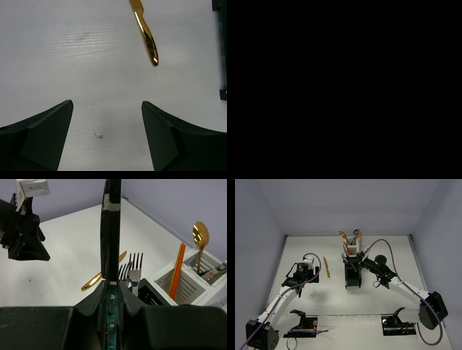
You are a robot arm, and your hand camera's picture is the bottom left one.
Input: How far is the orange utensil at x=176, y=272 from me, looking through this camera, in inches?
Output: Roughly 12.1 in from the viewpoint.
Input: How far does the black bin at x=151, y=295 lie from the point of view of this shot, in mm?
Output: It's roughly 278 mm from the lens.
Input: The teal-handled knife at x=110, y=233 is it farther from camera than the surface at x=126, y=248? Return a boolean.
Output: false
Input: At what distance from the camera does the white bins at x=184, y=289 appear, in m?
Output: It's about 0.326 m away.
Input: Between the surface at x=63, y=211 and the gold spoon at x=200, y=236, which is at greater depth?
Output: The surface at x=63, y=211 is farther.
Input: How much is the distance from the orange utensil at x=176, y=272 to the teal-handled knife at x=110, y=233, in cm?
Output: I get 24.4 cm.
